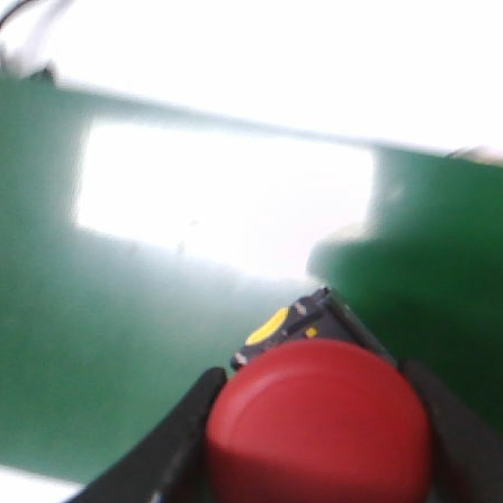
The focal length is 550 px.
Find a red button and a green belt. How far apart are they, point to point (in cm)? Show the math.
Red button: pixel (319, 440), depth ≈ 8.4 cm
Green belt: pixel (123, 339), depth ≈ 21.5 cm
Offset across the image ≈ 7.3 cm
Depth offset = 21.5 - 8.4 = 13.1 cm
Distance = √(offset across the image² + depth offset²) = √(7.3² + 13.1²) = 15.0 cm
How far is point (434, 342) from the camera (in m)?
0.205
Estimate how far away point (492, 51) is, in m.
0.273
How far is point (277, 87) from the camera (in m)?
0.283
